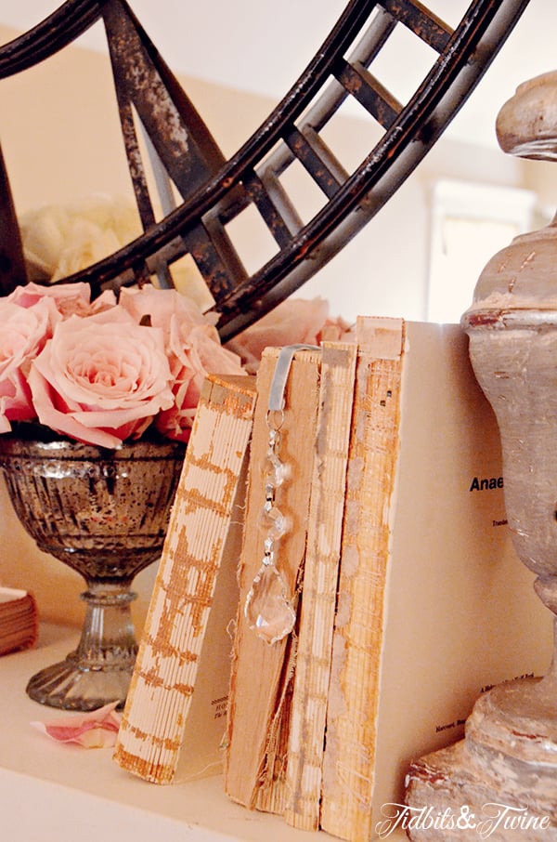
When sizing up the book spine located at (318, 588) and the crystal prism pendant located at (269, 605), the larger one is the book spine.
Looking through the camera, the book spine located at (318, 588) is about 23.3in away.
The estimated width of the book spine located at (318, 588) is 0.5in.
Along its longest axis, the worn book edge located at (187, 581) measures 7.3in.
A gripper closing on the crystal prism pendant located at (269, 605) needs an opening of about 0.8in.
